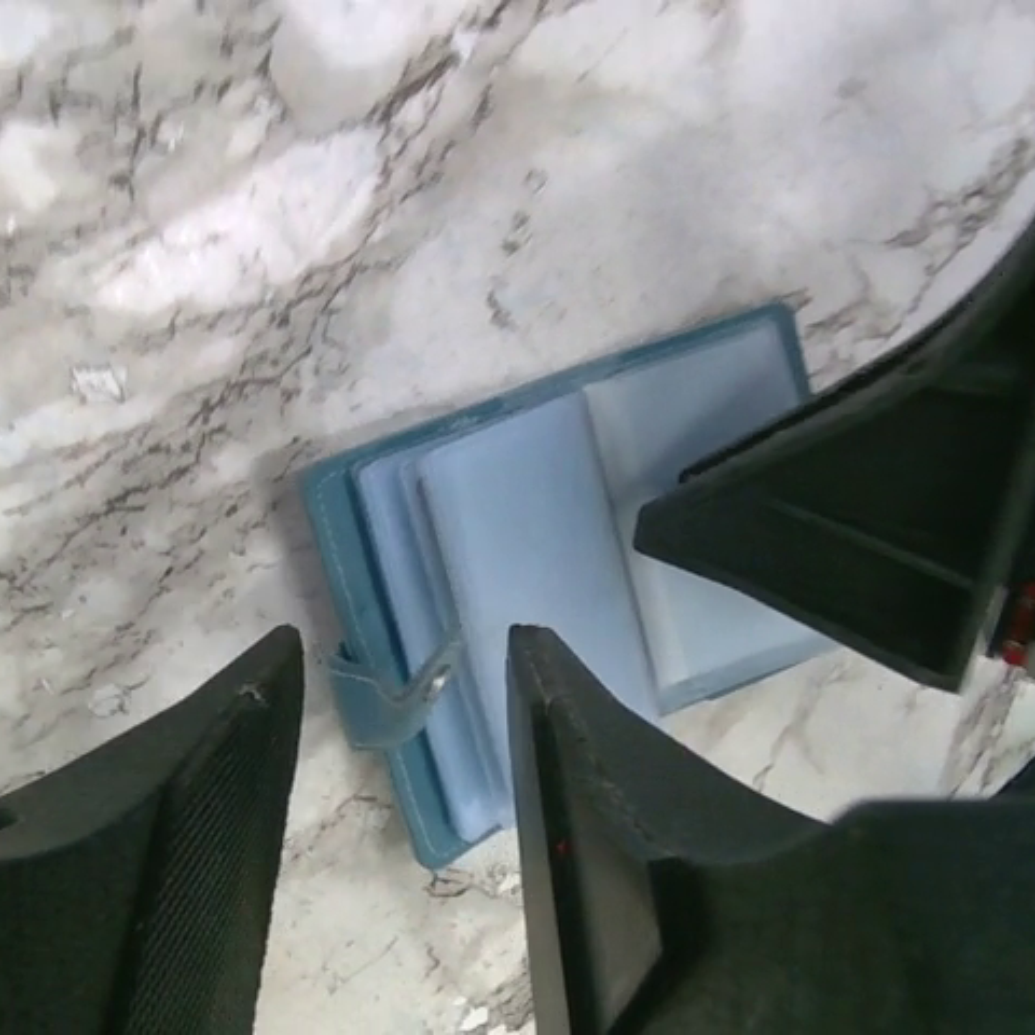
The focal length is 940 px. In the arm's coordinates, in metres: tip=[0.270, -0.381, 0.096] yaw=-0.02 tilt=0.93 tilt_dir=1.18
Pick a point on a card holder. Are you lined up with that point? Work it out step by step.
Card holder: at (544, 559)
Where the gripper would land, going straight down: (271, 599)
Offset right in the picture ≈ 0.065 m
Offset up in the picture ≈ 0.008 m
Picture right, in the arm's axes = (cos(yaw), sin(yaw)) = (cos(-0.02), sin(-0.02)) = (1.000, -0.020)
Picture up, in the arm's axes = (-sin(yaw), cos(yaw)) = (0.020, 1.000)
Move = offset right × picture right + offset up × picture up = 0.065 × (1.000, -0.020) + 0.008 × (0.020, 1.000) = (0.065, 0.007) m
New position = tip + move = (0.270, -0.381) + (0.065, 0.007) = (0.335, -0.374) m
Distance to move = √(0.065² + 0.007²) = 0.065 m
Lined up (within 0.02 m)? 0.065 ≥ 0.02, so no
